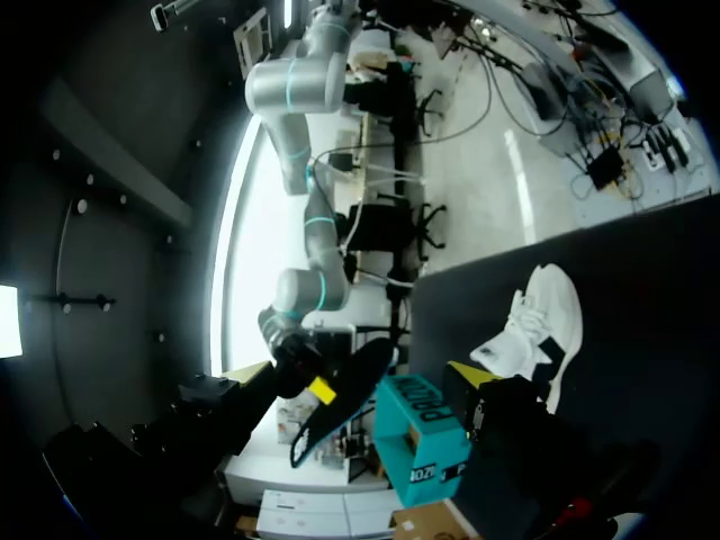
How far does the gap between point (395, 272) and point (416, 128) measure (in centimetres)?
212.6

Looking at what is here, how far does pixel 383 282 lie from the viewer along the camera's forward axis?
319.6cm

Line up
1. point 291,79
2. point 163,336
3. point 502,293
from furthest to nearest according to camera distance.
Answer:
point 163,336, point 502,293, point 291,79

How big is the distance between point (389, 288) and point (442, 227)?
1168 mm

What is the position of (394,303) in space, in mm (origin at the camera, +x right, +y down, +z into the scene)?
(449, 366, 3293)

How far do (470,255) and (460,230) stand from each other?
0.953 feet

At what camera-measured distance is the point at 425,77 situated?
245.2cm

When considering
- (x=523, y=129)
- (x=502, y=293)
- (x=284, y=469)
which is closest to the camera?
(x=502, y=293)

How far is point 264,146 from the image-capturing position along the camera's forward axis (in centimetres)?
322.8

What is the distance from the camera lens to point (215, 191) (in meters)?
2.83

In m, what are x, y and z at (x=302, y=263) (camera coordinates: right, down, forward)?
(-0.816, -0.179, 3.157)

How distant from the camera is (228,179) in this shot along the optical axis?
100.71 inches

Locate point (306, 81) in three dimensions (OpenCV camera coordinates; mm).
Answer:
(-94, -331, 293)

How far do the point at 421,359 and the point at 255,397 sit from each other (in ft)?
2.70

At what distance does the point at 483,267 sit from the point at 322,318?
109.87 inches

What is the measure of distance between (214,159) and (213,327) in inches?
96.35

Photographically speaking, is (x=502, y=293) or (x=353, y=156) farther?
(x=353, y=156)

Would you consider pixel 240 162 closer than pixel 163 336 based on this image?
No

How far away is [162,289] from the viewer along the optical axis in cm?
226.3

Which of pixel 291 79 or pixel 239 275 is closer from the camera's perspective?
pixel 291 79

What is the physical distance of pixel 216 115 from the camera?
2611 mm

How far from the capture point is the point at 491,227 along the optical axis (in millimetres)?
1503

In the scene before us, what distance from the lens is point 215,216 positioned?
2.55m
